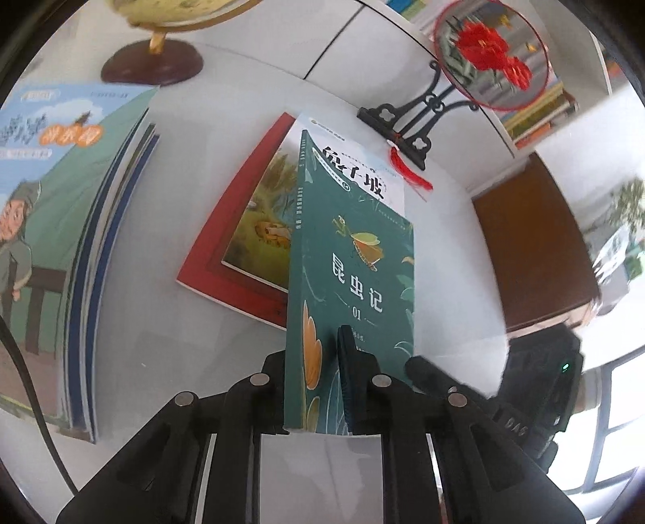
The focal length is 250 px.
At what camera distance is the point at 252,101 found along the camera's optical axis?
0.775 ft

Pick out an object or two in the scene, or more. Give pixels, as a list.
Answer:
- brown wooden door [532, 250]
- dark-framed window [621, 403]

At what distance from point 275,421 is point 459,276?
0.360m

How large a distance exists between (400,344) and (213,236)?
169 mm

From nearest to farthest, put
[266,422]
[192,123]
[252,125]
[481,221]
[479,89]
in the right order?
[266,422]
[192,123]
[252,125]
[479,89]
[481,221]

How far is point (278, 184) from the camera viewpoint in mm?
194

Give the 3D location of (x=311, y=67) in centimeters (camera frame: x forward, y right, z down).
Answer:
(30.7, -1.3, -33.1)

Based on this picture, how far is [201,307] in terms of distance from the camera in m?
0.141

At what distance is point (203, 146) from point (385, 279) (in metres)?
0.200

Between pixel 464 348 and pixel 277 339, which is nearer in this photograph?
pixel 277 339

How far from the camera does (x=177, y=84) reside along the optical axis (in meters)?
0.187

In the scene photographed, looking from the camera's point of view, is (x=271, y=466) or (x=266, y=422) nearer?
(x=266, y=422)

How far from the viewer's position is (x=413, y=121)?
0.345m

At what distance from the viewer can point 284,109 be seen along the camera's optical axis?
0.261m

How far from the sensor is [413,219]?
12.40 inches

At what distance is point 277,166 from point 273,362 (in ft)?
0.544

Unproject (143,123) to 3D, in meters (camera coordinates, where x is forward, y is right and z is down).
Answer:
(0.130, -0.137, -0.113)

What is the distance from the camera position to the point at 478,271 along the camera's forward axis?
1.313 feet
